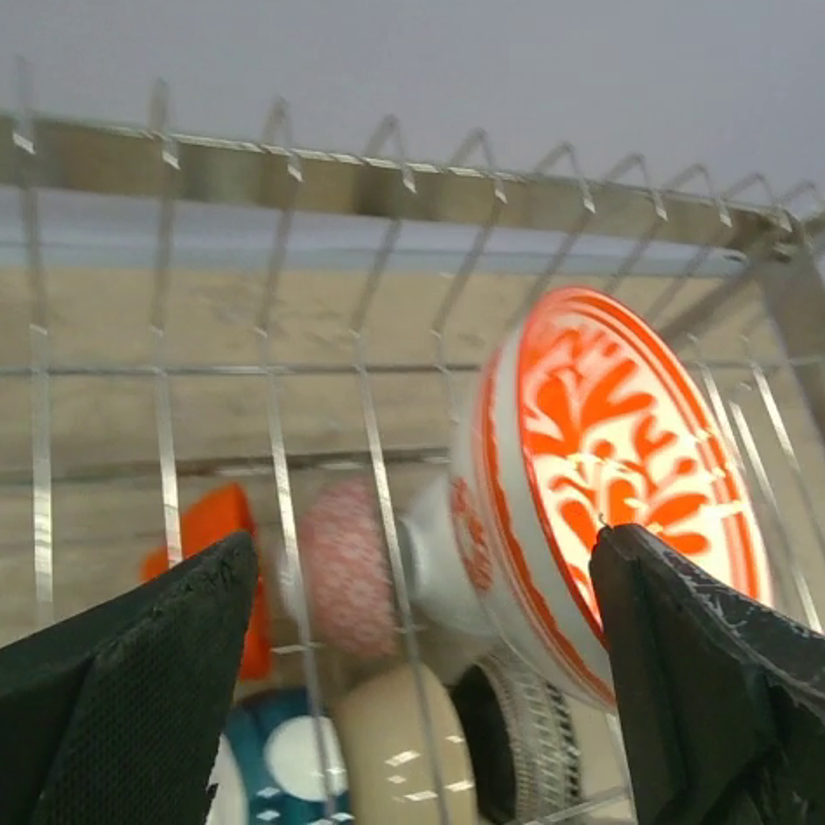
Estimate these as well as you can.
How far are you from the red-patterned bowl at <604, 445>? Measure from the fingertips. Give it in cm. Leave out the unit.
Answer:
10.2
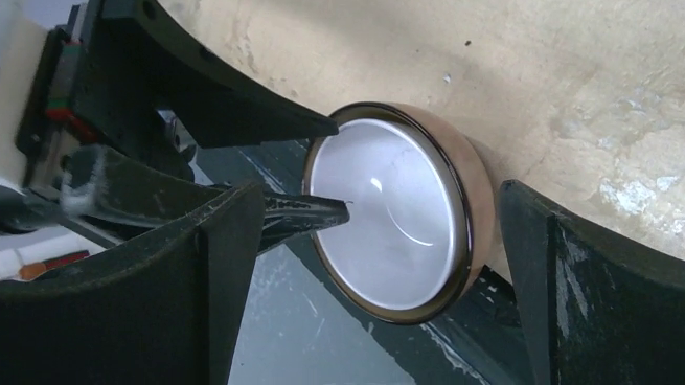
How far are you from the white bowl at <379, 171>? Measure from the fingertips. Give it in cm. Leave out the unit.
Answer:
12.8
